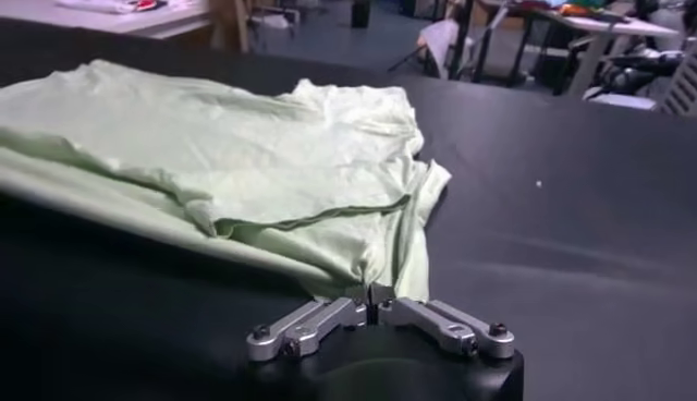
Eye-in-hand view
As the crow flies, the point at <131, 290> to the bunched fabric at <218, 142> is 171 mm.
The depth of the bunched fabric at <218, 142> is 360 mm.
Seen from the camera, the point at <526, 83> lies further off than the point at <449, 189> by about 2983 mm.
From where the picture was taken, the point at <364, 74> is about 626 mm away.
